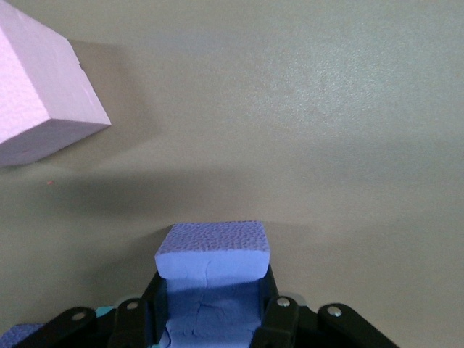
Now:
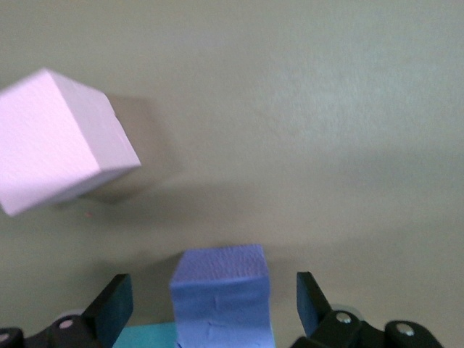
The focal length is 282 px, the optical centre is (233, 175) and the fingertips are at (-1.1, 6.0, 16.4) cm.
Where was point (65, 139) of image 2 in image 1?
[3, 77]
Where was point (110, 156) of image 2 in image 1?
[67, 107]
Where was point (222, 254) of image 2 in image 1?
[217, 228]
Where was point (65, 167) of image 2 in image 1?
[6, 113]
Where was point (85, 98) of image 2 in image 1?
[35, 35]
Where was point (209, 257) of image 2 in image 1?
[201, 231]
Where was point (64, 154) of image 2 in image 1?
[2, 96]
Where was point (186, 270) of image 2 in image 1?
[175, 242]
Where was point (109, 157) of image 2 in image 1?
[65, 107]
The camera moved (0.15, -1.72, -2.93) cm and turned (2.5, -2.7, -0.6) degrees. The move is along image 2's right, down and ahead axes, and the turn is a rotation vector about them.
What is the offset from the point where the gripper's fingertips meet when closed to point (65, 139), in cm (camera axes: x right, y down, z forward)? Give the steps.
Same point in image 1: (3, 77)
Lens distortion: small
With the camera's turn undone = (3, 77) rotated by (-2.5, 2.7, 0.6) degrees = (28, 92)
Disparity in y = 92 − 139 = -47 px
Pixels from centre = 92 − 175 = -83 px
Depth = (focal length × move down − pixels from centre × move ahead) ÷ disparity = (282 × (-1.72) − (-83) × (-2.93)) ÷ (-47) = (-485.04 − 243.19) ÷ (-47) = -728.23 ÷ (-47) = 15.5 cm
Right of the camera = (x − centre x) × depth ÷ focal length = (65 − 233) × 15.5 ÷ 282 = -9.2 cm
Down from the camera = (y − centre y) × depth ÷ focal length = (139 − 175) × 15.5 ÷ 282 = -2.0 cm
From the fingertips = (right, down, depth) − fingertips = (-9.2, -2.0, 15.5) − (-1.1, 6.0, 16.4) = (-8.1, -8.0, -0.9) cm
If I closed now, would that point be between the fingertips? no
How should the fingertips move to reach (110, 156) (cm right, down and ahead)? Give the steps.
Same point in image 1: (67, 107)
Lens distortion: small
With the camera's turn undone = (67, 107) rotated by (-2.5, 2.7, 0.6) degrees = (87, 120)
Disparity in y = 120 − 156 = -36 px
Pixels from centre = 120 − 175 = -55 px
Depth = (focal length × move down − pixels from centre × move ahead) ÷ disparity = (282 × (-1.72) − (-55) × (-2.93)) ÷ (-36) = (-485.04 − 161.15) ÷ (-36) = -646.19 ÷ (-36) = 17.9 cm
Right of the camera = (x − centre x) × depth ÷ focal length = (110 − 233) × 17.9 ÷ 282 = -7.8 cm
Down from the camera = (y − centre y) × depth ÷ focal length = (156 − 175) × 17.9 ÷ 282 = -1.2 cm
From the fingertips = (right, down, depth) − fingertips = (-7.8, -1.2, 17.9) − (-1.1, 6.0, 16.4) = (-6.7, -7.2, 1.5) cm
If I closed now, would that point be between the fingertips? no
